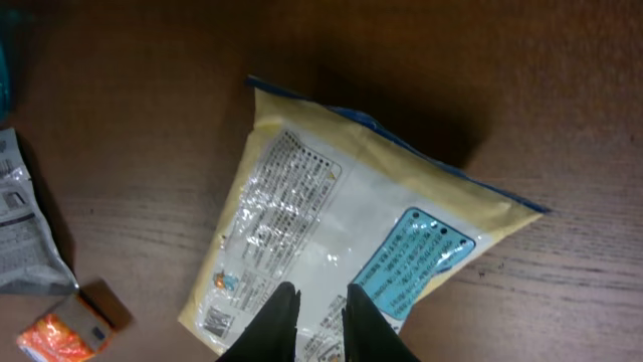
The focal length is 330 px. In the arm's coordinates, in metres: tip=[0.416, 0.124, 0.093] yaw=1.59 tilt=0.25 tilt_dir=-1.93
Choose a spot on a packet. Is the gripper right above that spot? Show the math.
Packet: at (349, 211)
Where the gripper would land: (347, 219)
Offset right in the picture ≈ 0.000 m
Offset up in the picture ≈ 0.003 m
Picture right, in the arm's axes = (cos(yaw), sin(yaw)) = (cos(1.59), sin(1.59)) = (-0.019, 1.000)
Picture up, in the arm's axes = (-sin(yaw), cos(yaw)) = (-1.000, -0.019)
Move = offset right × picture right + offset up × picture up = 0.000 × (-0.019, 1.000) + 0.003 × (-1.000, -0.019) = (-0.003, 0.000) m
Target = tip + move = (0.416, 0.124) + (-0.003, 0.000) = (0.413, 0.124) m
Length of the move = √((-0.003)² + 0.000²) = 0.003 m
Lined up (within 0.02 m)? 0.003 < 0.02, so yes
